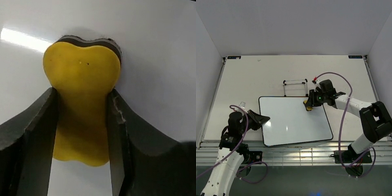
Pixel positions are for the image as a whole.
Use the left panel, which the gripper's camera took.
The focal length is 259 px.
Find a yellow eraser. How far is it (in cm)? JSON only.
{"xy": [81, 66], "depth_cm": 13.0}
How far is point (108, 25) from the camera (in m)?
0.16
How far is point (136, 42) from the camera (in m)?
0.17
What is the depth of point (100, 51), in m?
0.13
